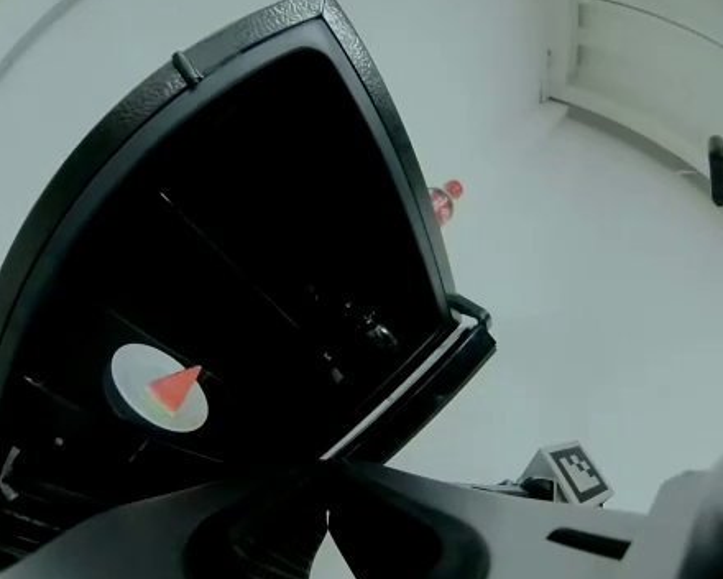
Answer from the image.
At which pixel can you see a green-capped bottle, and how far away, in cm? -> I don't see a green-capped bottle.
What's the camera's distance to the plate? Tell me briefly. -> The camera is separated from the plate by 22.4 centimeters.
